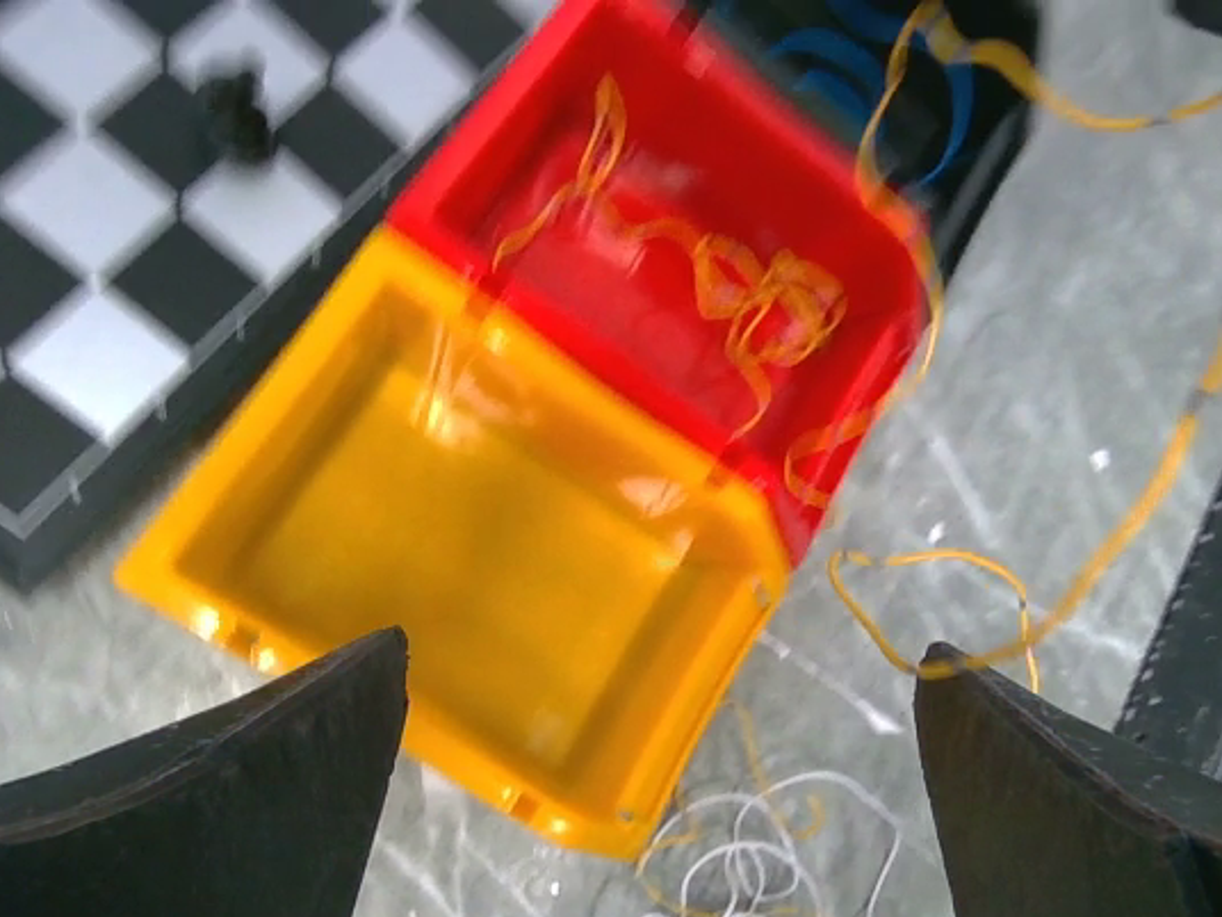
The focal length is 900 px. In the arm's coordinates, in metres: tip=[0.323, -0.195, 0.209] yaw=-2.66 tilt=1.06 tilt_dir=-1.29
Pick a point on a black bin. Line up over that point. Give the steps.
Black bin: at (938, 92)
Spot straight below the gripper: (507, 670)
Offset right in the picture ≈ 0.179 m
Offset up in the picture ≈ 0.262 m
Picture right, in the arm's axes = (cos(yaw), sin(yaw)) = (cos(-2.66), sin(-2.66)) = (-0.886, -0.463)
Picture up, in the arm's axes = (-sin(yaw), cos(yaw)) = (0.463, -0.886)
Move = offset right × picture right + offset up × picture up = 0.179 × (-0.886, -0.463) + 0.262 × (0.463, -0.886) = (-0.037, -0.315) m
Goal = tip + move = (0.323, -0.195) + (-0.037, -0.315) = (0.286, -0.510) m
Distance to move = √((-0.037)² + (-0.315)²) = 0.317 m
Lined up before the move (within 0.02 m)? 0.317 ≥ 0.02, so no
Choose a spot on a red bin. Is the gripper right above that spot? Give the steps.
Red bin: at (721, 286)
Spot straight below the gripper: (507, 670)
Offset right in the picture ≈ 0.080 m
Offset up in the picture ≈ 0.159 m
Picture right, in the arm's axes = (cos(yaw), sin(yaw)) = (cos(-2.66), sin(-2.66)) = (-0.886, -0.463)
Picture up, in the arm's axes = (-sin(yaw), cos(yaw)) = (0.463, -0.886)
Move = offset right × picture right + offset up × picture up = 0.080 × (-0.886, -0.463) + 0.159 × (0.463, -0.886) = (0.003, -0.178) m
Goal = tip + move = (0.323, -0.195) + (0.003, -0.178) = (0.326, -0.373) m
Distance to move = √(0.003² + (-0.178)²) = 0.178 m
Lined up (within 0.02 m)? 0.178 ≥ 0.02, so no
